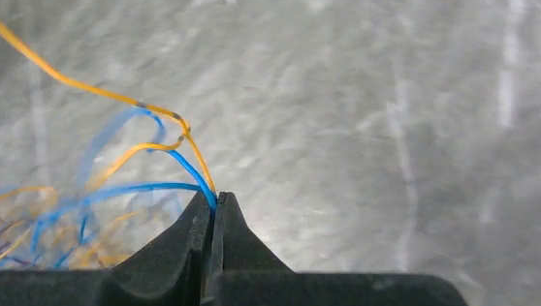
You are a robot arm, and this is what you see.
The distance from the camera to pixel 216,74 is 0.241 m.
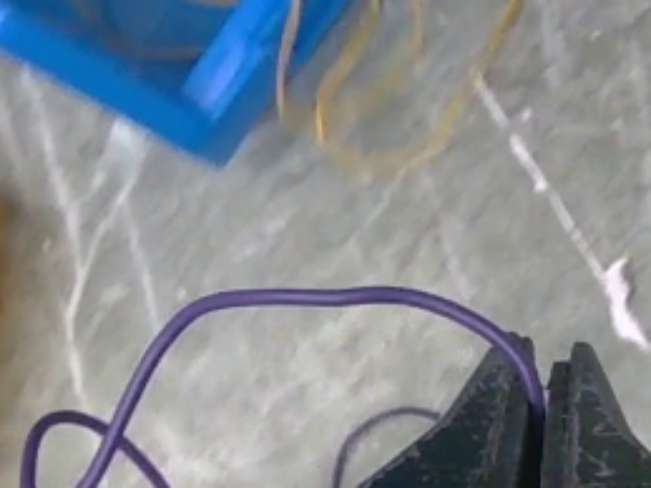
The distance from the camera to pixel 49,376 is 0.405 m.
